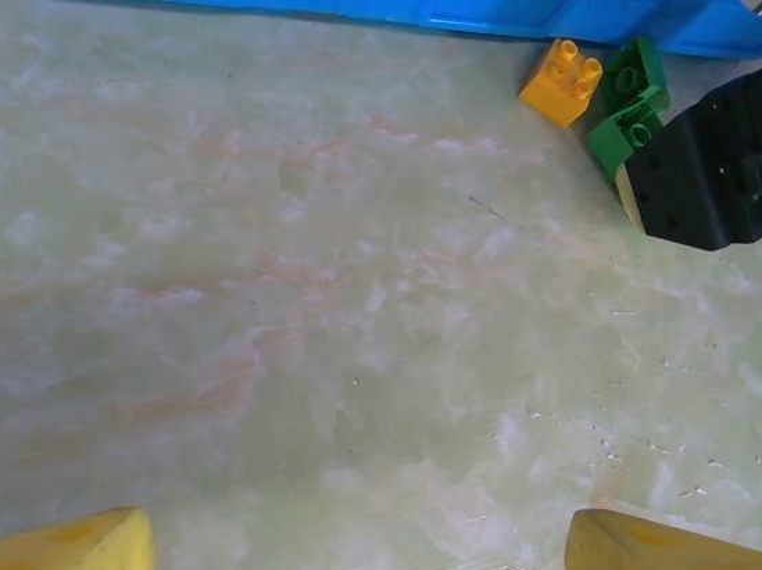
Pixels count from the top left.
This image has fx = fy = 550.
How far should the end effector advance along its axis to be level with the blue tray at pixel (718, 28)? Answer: 27.4 centimetres along the approach axis.
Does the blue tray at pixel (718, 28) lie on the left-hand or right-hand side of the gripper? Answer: Right!
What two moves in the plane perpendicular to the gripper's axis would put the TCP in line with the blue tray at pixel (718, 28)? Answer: You'd move 19.3 centimetres to the right and 7.4 centimetres up.
